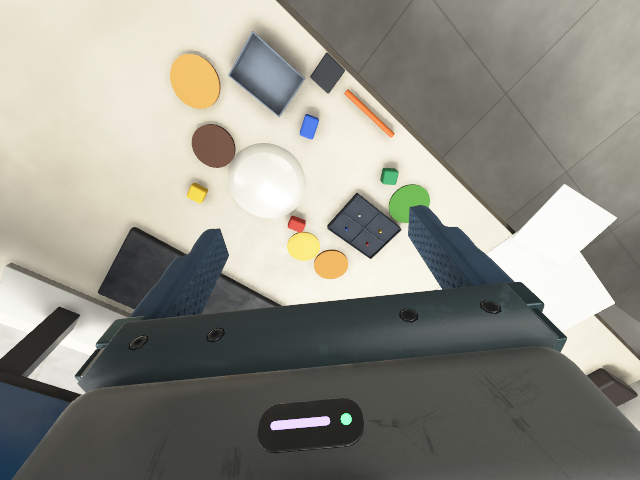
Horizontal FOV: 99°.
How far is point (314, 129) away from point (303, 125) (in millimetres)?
25

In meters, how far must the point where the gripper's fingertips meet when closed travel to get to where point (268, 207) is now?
0.540

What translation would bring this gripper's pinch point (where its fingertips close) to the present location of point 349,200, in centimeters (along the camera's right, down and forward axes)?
(7.8, -9.6, 53.1)

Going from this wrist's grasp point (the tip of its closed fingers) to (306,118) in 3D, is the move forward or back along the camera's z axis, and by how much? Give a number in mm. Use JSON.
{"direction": "forward", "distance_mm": 408}

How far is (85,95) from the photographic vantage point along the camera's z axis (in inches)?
22.03

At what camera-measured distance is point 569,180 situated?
150.3 centimetres

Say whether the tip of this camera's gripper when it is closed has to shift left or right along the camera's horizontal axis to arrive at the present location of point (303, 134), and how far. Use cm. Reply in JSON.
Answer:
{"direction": "left", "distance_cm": 3.3}

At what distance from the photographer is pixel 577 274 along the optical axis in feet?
2.782

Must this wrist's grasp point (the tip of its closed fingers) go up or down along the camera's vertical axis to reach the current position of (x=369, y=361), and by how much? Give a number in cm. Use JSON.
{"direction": "down", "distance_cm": 3.3}

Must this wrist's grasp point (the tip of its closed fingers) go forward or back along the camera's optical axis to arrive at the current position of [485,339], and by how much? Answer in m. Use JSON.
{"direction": "back", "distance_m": 0.103}

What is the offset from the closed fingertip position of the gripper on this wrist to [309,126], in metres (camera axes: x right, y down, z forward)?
(-0.020, -0.238, 0.416)

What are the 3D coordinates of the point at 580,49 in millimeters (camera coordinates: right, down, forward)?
(1151, -842, 1198)

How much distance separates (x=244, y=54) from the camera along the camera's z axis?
0.527m

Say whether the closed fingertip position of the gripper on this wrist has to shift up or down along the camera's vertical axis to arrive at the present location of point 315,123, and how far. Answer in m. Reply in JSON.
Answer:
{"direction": "up", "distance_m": 0.243}

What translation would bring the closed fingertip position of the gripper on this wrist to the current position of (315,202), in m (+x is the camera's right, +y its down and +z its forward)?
(-0.009, -0.091, 0.533)

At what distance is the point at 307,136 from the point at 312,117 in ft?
0.129

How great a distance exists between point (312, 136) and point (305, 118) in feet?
0.127

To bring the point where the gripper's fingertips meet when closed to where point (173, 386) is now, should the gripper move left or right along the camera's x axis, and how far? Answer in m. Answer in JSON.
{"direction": "left", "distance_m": 0.029}

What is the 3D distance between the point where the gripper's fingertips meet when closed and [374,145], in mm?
531

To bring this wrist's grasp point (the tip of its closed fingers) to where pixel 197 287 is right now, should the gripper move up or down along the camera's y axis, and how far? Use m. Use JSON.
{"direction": "down", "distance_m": 0.027}
